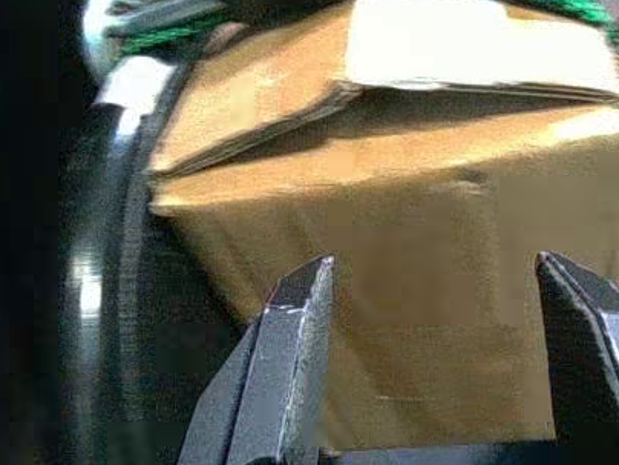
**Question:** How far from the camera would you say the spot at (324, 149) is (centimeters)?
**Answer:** 15.8 cm.

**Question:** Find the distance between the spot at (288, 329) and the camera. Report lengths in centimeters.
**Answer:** 8.8 cm.

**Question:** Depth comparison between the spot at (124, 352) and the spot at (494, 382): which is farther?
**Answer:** The spot at (494, 382).

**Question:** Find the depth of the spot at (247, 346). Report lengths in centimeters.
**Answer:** 8.7 cm.

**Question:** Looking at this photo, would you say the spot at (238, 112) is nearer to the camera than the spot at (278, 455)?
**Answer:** No.

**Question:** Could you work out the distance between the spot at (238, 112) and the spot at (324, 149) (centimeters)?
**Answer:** 2.9 cm.

